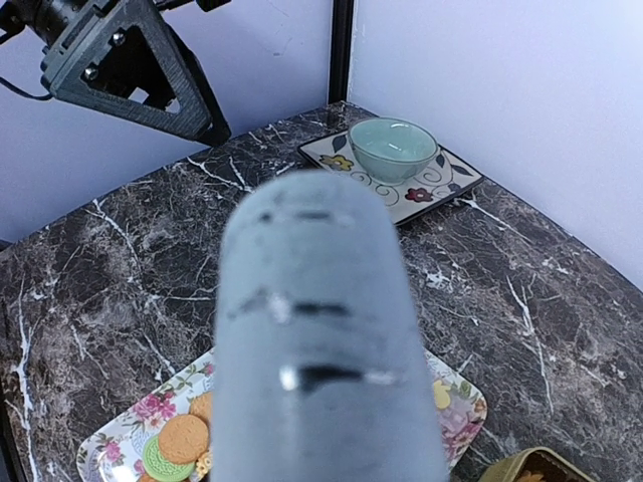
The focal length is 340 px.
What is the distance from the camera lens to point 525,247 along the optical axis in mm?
398

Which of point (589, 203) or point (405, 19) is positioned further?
point (405, 19)

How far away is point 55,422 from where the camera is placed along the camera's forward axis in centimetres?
22.4

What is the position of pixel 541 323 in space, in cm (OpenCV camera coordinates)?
(25.4, 9.1, 31.7)

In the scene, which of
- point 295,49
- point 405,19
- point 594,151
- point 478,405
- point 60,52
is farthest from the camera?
point 295,49

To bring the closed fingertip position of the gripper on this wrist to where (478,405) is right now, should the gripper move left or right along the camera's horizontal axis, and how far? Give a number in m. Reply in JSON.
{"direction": "right", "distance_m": 0.139}

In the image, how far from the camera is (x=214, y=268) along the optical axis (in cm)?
36.2

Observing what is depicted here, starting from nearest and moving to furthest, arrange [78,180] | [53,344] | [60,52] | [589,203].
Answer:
[60,52], [53,344], [589,203], [78,180]

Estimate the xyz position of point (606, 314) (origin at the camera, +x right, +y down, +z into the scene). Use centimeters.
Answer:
(37.4, 9.3, 32.0)

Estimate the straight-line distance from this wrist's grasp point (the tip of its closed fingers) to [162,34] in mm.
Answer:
167

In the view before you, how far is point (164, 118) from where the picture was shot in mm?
149

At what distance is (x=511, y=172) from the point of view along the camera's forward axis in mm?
492

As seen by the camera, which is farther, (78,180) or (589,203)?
(78,180)

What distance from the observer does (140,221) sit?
40.9 centimetres

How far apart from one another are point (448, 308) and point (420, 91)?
41.3 centimetres

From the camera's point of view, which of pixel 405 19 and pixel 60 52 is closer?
pixel 60 52

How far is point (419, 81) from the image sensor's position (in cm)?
55.3

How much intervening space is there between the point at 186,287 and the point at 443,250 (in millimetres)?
294

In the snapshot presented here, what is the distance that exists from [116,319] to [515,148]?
0.593 m

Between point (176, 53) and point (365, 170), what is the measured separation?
368 millimetres

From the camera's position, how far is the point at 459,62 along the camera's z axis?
0.474 m

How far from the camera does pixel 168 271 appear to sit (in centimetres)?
35.6

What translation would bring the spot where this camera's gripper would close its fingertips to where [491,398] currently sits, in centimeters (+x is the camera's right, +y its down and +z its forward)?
(16.4, 9.1, 17.1)

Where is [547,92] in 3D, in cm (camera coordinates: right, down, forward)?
(33.8, -21.4, 38.4)

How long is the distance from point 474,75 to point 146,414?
61.2 cm

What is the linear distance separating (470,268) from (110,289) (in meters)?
0.410

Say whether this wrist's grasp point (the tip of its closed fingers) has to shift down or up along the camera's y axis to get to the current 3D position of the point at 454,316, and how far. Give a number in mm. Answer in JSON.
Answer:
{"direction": "down", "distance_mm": 25}
